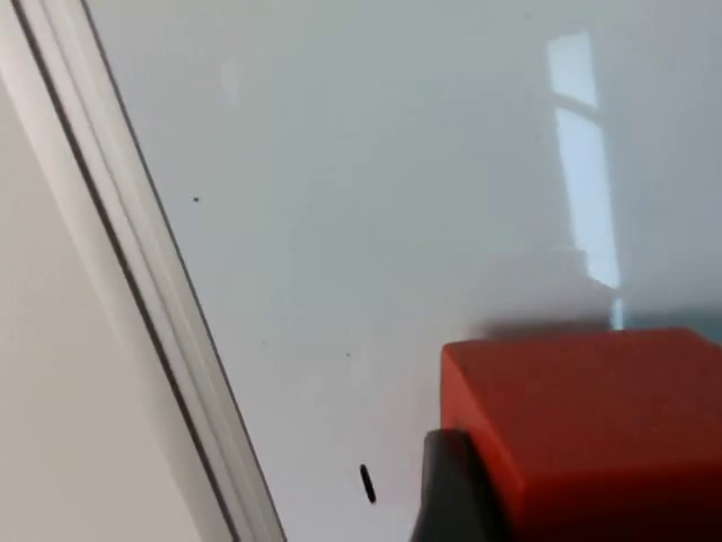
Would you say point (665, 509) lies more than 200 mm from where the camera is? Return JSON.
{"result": false}
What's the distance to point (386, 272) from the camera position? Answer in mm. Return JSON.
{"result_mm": 164}
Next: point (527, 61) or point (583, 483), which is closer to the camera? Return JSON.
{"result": "point (583, 483)"}
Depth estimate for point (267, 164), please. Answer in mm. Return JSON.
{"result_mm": 153}
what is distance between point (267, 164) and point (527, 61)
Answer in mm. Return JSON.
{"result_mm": 63}
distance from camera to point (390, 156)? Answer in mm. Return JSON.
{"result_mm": 157}
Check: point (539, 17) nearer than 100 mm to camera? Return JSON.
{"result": false}
